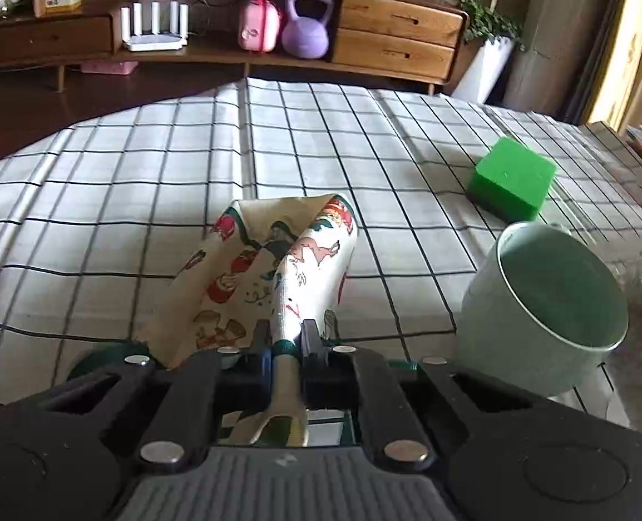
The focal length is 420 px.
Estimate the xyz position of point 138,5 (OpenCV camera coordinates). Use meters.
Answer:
(-0.662, -0.939, 1.221)

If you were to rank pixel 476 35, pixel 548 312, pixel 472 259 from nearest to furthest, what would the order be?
pixel 548 312
pixel 472 259
pixel 476 35

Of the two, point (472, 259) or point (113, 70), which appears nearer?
point (472, 259)

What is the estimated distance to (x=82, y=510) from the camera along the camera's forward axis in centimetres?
4.2

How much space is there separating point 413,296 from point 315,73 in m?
1.48

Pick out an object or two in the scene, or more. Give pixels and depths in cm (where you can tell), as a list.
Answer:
- green sponge (511, 179): 32.4 cm
- round table (66, 204): 25.2 cm
- cream Christmas-print cloth bag (266, 276)
- mug (544, 310)
- wooden sideboard (233, 32)

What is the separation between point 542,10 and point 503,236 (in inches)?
68.93

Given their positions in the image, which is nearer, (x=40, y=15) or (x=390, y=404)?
(x=390, y=404)

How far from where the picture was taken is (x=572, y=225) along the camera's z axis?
1.131 ft

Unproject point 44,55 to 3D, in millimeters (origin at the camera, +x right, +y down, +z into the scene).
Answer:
(-1020, -753, 1154)

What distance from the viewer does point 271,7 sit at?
1261 millimetres

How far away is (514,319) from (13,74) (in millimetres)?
2028

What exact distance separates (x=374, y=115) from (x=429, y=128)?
0.206 ft

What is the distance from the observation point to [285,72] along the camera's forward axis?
1.53 m

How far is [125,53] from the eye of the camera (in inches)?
49.39

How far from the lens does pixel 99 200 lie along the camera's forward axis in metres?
0.26

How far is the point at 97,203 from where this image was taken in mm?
260

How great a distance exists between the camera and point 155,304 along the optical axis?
213 millimetres
